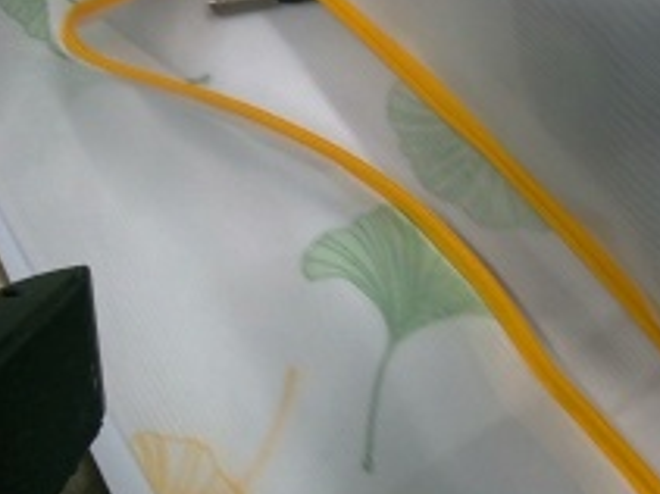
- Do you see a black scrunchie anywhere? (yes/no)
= no
